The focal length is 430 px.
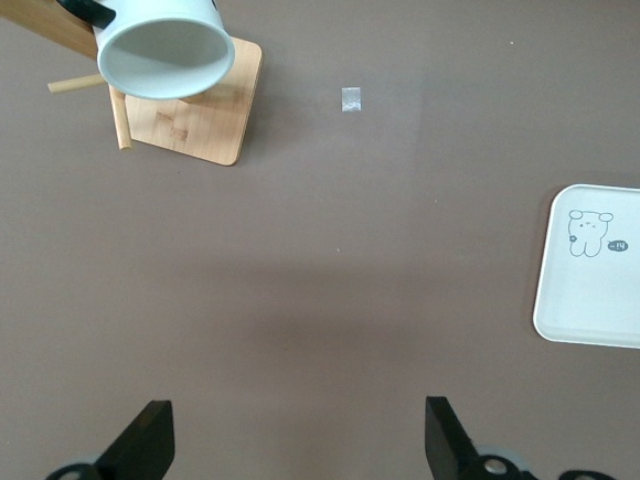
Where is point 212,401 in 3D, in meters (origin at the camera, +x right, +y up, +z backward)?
(-0.160, -0.240, -0.634)

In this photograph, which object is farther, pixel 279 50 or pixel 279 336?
pixel 279 336

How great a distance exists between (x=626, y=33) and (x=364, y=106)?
13.39 inches

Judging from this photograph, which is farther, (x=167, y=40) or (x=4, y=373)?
(x=4, y=373)

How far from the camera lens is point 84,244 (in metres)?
0.607

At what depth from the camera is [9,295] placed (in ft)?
2.048

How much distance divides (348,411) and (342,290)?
0.603 feet

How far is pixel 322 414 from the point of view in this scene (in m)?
0.628

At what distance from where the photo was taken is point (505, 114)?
55.3 centimetres

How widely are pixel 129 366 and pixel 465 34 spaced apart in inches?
25.76

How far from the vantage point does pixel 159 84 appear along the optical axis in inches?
13.72

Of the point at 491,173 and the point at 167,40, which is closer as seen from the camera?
the point at 167,40

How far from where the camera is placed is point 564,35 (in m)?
0.535

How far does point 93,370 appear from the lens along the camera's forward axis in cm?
63.6

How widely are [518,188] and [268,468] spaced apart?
1.797 feet

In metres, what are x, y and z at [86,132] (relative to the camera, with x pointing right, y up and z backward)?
(-0.316, 0.145, -0.584)

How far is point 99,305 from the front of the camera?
0.620 meters
